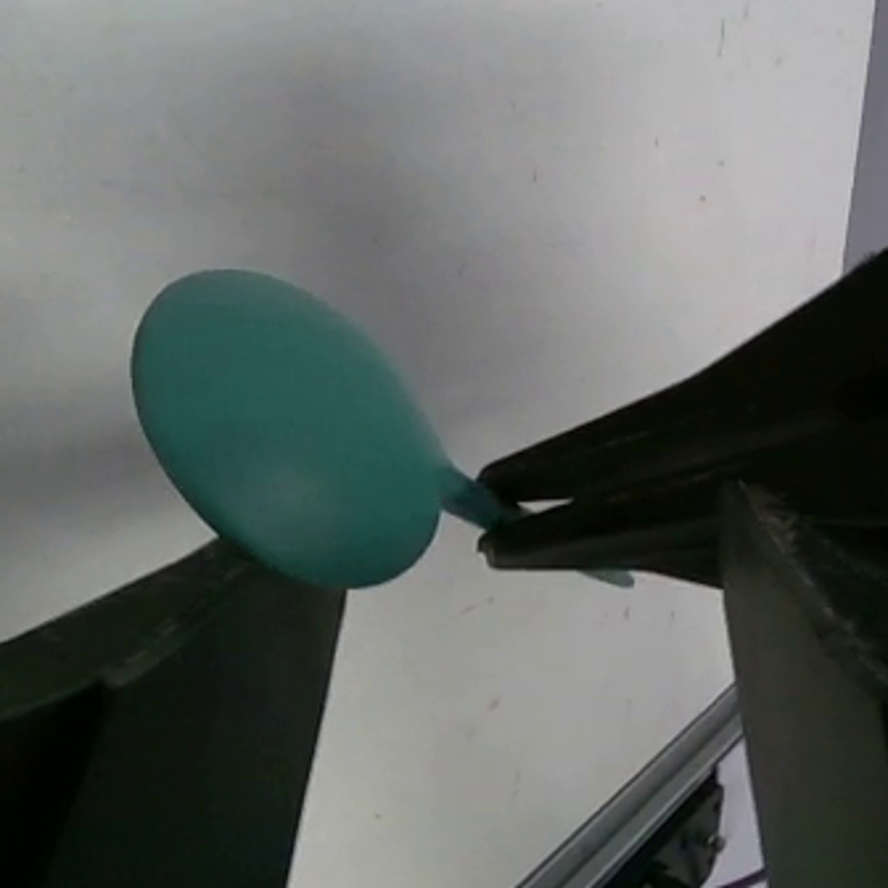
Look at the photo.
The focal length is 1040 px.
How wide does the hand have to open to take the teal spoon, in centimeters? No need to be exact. Approx. 4 cm.
